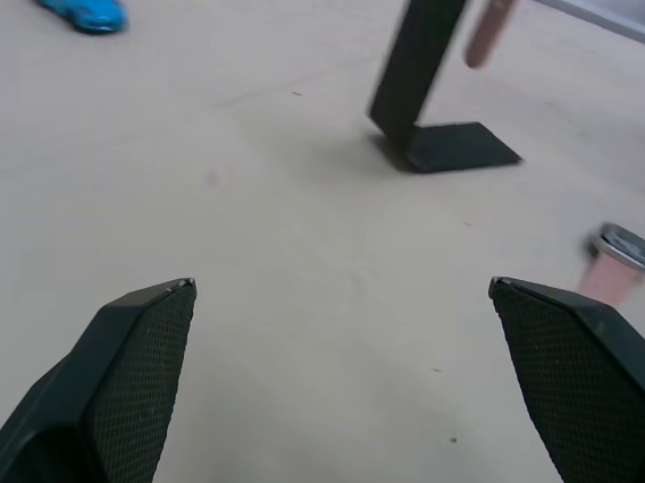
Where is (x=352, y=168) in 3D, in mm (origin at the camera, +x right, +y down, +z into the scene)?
(19, -48, 295)

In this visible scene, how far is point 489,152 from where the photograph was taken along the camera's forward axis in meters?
0.345

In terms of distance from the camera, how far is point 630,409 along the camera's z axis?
0.062m

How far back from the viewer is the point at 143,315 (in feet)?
0.242

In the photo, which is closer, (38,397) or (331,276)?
(38,397)

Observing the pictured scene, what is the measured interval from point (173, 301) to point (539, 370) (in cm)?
7.2

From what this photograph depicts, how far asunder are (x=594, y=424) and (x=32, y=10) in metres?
0.478

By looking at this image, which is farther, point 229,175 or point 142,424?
point 229,175

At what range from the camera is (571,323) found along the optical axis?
0.244 feet

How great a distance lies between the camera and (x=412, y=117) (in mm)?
288

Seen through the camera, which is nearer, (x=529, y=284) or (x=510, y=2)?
(x=529, y=284)

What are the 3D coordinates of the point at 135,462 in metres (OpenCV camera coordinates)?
(-0.029, 0.034, 0.067)

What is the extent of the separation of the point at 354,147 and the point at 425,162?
49 millimetres

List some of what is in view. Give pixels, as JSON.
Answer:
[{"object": "pink band", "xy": [493, 19]}]

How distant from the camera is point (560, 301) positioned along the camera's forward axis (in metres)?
0.080

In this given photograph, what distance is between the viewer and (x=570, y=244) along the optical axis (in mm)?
283

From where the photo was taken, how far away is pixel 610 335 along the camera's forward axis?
0.229 ft

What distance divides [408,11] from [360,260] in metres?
0.158
